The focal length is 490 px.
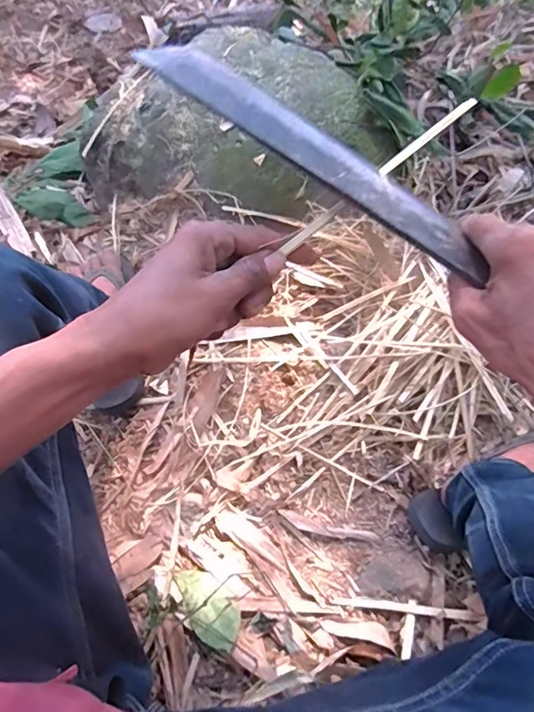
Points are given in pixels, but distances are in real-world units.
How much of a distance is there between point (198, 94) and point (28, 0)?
6.117 ft

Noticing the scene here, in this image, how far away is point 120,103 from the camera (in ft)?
2.75

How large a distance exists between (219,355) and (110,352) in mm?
480

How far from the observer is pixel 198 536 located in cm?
62.8

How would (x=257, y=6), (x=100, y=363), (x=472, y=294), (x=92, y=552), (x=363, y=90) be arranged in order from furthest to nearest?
1. (x=257, y=6)
2. (x=363, y=90)
3. (x=92, y=552)
4. (x=472, y=294)
5. (x=100, y=363)

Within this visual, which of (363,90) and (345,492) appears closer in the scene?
(345,492)

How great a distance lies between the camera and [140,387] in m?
0.70

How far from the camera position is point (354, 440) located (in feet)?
2.19

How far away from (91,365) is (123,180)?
664 mm

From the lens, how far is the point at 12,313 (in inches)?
12.40

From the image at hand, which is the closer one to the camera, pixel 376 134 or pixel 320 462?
pixel 320 462

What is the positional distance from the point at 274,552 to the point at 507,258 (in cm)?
48.3

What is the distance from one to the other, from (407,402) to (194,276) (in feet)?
1.62

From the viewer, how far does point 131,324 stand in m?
0.25

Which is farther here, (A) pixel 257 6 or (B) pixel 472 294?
(A) pixel 257 6

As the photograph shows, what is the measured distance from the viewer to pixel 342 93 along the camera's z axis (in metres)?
0.78

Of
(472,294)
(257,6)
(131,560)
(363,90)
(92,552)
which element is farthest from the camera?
(257,6)

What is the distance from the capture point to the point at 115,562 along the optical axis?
1.998 feet

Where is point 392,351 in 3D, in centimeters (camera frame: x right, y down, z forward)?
(18.0, -0.6, 69.8)

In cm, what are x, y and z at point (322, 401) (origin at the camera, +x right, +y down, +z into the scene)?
(8.0, 6.6, 70.0)

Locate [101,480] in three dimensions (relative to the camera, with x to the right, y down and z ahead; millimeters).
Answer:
(-226, 170, 668)

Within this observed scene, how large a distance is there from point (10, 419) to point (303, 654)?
1.545 feet

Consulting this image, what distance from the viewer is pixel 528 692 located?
0.24 m
